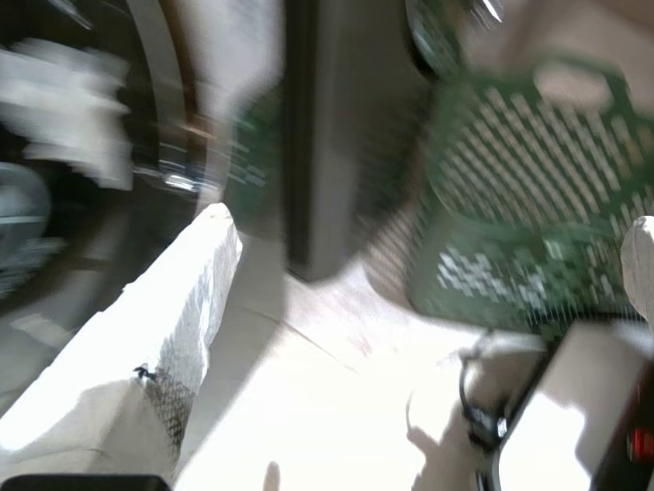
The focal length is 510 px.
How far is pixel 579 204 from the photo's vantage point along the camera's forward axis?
2.583 ft

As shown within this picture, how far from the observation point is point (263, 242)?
56.2 cm

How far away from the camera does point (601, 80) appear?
2.042ft

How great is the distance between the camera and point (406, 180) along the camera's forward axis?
2.620 feet

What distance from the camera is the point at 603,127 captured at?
2.184 ft

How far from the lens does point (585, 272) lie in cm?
58.4

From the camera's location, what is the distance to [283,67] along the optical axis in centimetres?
46.2

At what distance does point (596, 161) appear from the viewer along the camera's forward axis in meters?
0.71

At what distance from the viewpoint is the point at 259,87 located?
41.6 centimetres
